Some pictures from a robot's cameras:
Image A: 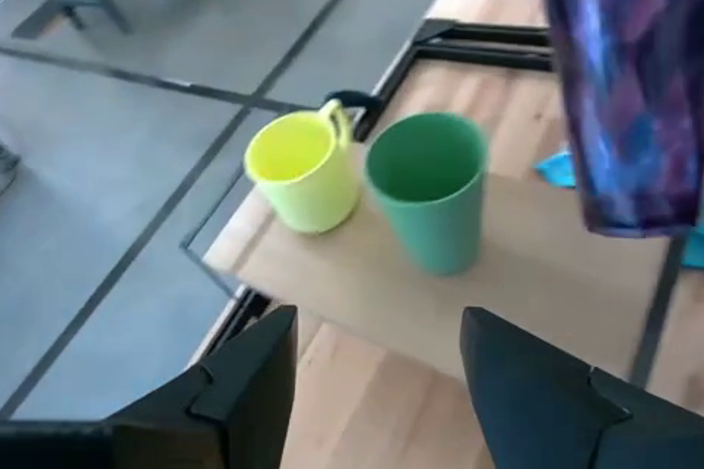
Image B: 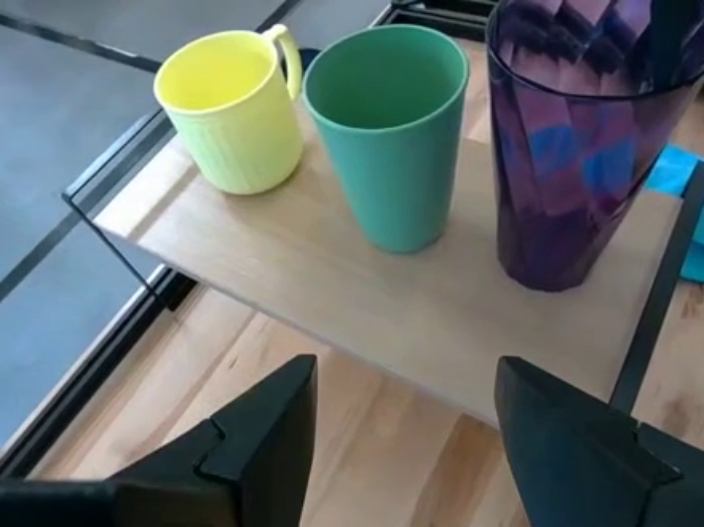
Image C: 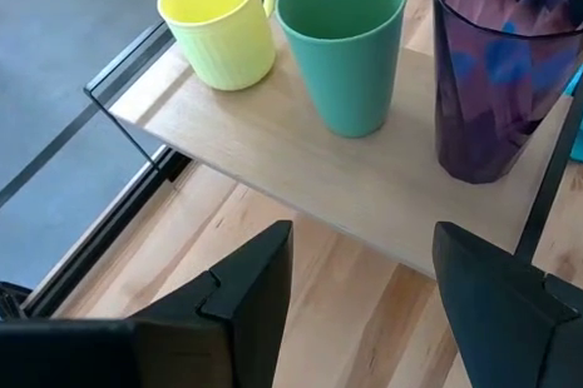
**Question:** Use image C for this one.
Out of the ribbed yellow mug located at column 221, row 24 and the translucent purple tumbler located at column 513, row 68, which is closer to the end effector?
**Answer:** the translucent purple tumbler

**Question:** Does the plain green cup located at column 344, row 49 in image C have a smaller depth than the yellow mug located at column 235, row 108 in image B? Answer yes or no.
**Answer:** yes

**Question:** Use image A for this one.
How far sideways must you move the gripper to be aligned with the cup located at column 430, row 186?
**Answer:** right by 58 millimetres

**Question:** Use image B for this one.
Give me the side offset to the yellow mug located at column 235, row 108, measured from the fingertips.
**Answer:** left by 96 millimetres

